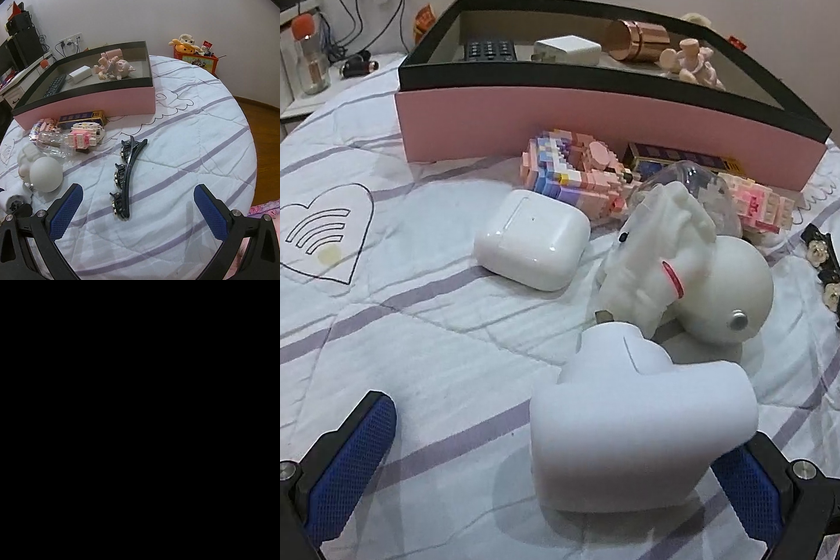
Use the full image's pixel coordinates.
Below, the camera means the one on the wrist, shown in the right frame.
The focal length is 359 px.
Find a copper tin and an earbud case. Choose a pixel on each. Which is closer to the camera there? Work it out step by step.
Copper tin: at (637, 40), depth ≈ 27.9 cm
Earbud case: at (531, 240), depth ≈ 13.9 cm
Compare the depths: 13.9 < 27.9
Closer to the camera: earbud case
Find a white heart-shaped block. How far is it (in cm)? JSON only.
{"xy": [638, 431], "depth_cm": 7.5}
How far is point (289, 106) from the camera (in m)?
0.772
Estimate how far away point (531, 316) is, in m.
0.137
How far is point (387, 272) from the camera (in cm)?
14.2
